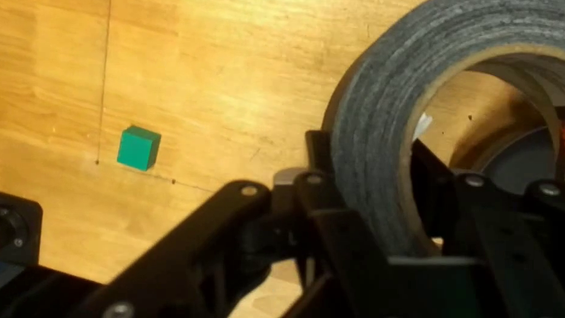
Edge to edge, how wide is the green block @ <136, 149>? 3.7 centimeters.
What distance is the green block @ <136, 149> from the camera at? 43.7 centimeters.
